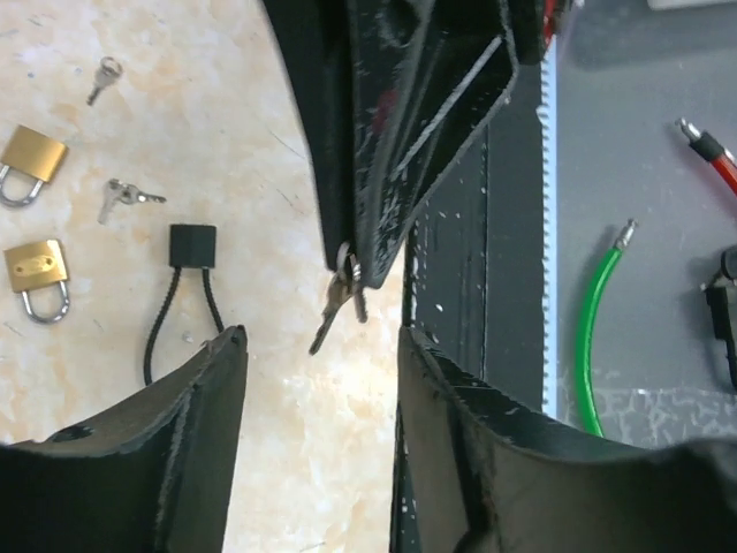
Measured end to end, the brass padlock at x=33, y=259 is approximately 0.06 m.
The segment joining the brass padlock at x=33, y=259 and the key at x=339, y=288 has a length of 0.28 m.
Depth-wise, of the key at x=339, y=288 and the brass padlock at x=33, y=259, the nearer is the key.
